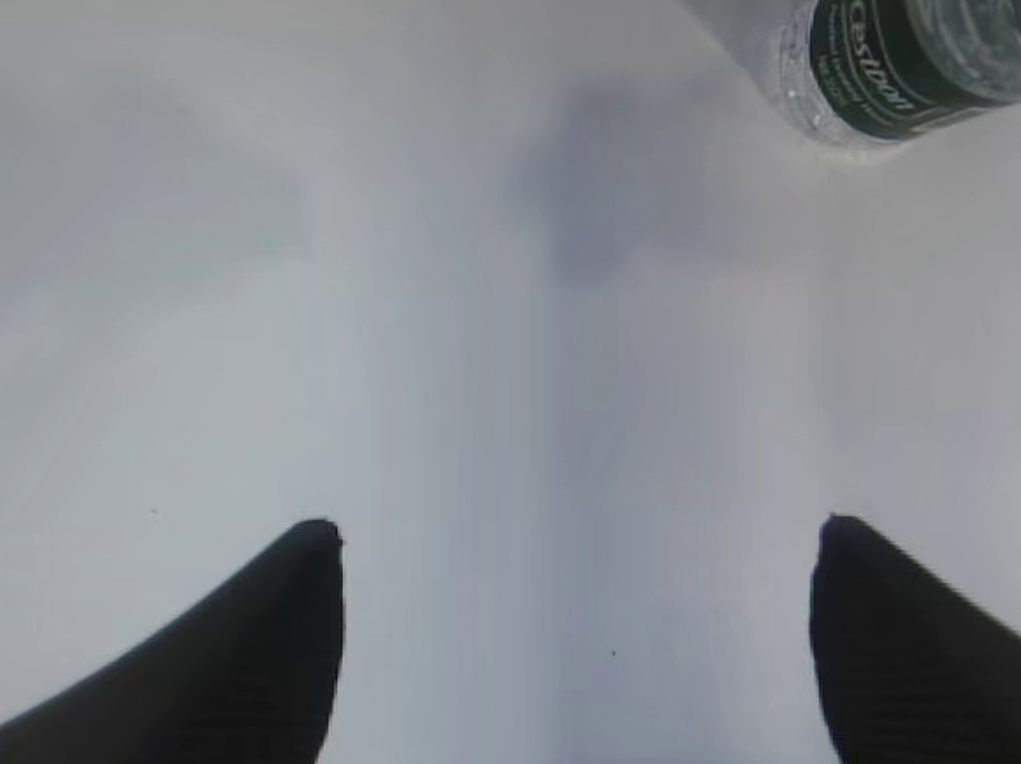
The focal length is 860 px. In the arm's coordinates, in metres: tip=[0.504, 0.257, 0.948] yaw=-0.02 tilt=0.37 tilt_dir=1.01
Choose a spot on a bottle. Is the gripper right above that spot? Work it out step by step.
Bottle: pixel (932, 41)
Going straight down, the gripper lands at: (471, 421)
Offset right in the image ≈ 0.110 m
Offset up in the image ≈ 0.106 m
Image right, in the arm's axes = (cos(yaw), sin(yaw)) = (cos(-0.02), sin(-0.02)) = (1.000, -0.020)
Image up, in the arm's axes = (-sin(yaw), cos(yaw)) = (0.020, 1.000)
Move = offset right × image right + offset up × image up = 0.110 × (1.000, -0.020) + 0.106 × (0.020, 1.000) = (0.112, 0.104) m
Goal = tip + move = (0.504, 0.257) + (0.112, 0.104) = (0.616, 0.361) m
Length of the move = √(0.112² + 0.104²) = 0.153 m
Lined up (within 0.02 m)? 0.153 ≥ 0.02, so no
